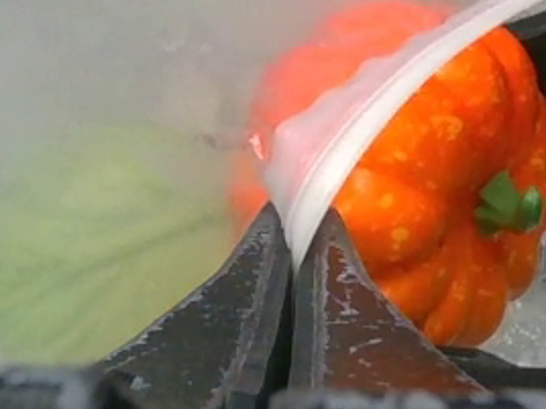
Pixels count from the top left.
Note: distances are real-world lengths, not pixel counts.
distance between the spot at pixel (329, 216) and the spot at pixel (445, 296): 5 cm.
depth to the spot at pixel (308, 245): 12 cm.
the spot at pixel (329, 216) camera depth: 13 cm.
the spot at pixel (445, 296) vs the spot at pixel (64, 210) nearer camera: The spot at pixel (445, 296).
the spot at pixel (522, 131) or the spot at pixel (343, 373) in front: The spot at pixel (343, 373).
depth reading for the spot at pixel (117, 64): 40 cm.
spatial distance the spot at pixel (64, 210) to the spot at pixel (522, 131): 24 cm.
